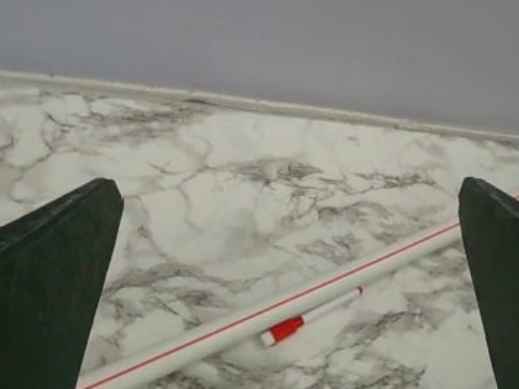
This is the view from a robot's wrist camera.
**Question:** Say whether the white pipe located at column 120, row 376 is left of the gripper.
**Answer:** yes

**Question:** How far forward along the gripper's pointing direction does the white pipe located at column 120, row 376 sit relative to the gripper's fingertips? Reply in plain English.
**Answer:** The along-axis distance from the fingertips to the white pipe located at column 120, row 376 works out to 4.5 cm.

